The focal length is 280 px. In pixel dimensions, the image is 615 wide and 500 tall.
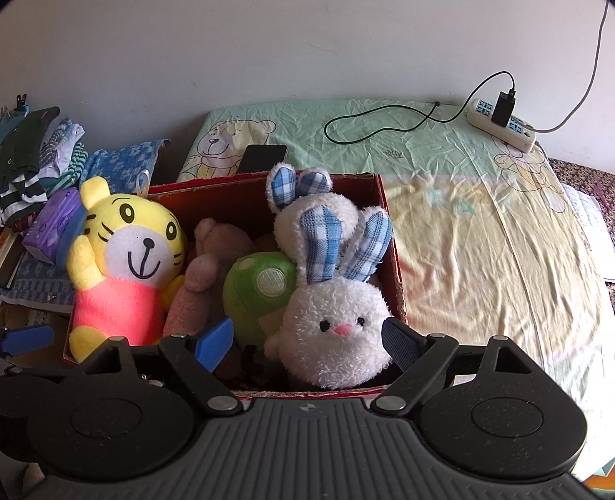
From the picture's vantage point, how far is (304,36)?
1.478ft

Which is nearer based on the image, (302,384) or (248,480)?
(248,480)

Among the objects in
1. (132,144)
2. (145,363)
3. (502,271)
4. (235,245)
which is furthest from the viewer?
(132,144)

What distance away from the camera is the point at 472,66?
46.6 centimetres

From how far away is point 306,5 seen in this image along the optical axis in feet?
1.29

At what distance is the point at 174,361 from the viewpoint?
7.2cm

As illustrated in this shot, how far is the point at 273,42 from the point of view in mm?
459

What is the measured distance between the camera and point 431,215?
0.39 meters

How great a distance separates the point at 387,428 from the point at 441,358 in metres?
0.04

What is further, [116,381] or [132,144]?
[132,144]

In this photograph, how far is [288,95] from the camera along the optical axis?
0.57 m

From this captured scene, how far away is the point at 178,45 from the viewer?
440 mm

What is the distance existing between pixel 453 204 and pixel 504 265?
0.12 meters

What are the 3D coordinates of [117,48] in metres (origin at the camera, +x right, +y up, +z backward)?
(-0.426, 0.446, -0.407)

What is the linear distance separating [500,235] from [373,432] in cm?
42.5

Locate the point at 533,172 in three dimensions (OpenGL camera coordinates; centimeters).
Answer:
(45.4, 15.5, -43.4)

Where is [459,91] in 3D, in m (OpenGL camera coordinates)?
(0.350, 0.368, -0.528)

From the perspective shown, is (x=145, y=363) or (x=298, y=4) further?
(x=298, y=4)

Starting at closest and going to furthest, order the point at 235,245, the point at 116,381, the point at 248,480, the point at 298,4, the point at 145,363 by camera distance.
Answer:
the point at 248,480 < the point at 116,381 < the point at 145,363 < the point at 235,245 < the point at 298,4

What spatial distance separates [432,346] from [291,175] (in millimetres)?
199

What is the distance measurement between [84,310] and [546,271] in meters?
0.57

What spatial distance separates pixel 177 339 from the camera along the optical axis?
88 mm

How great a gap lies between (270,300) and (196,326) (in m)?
0.07
